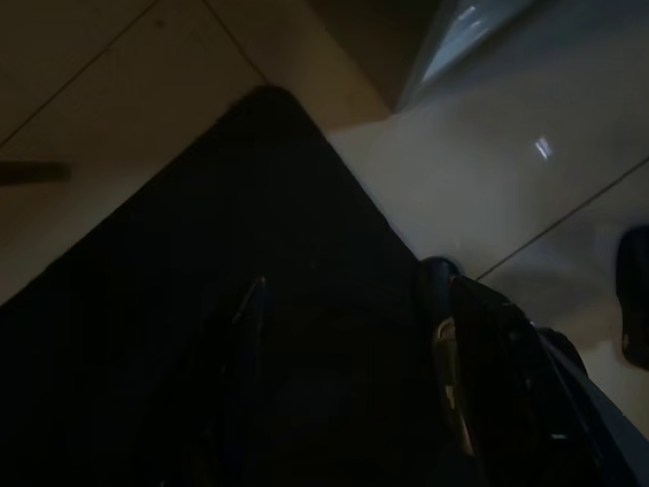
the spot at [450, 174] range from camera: 61.4 centimetres
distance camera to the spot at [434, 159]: 61.4 centimetres
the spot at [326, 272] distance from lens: 64.7 centimetres
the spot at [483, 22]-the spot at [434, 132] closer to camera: the spot at [483, 22]
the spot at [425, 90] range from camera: 59.8 centimetres
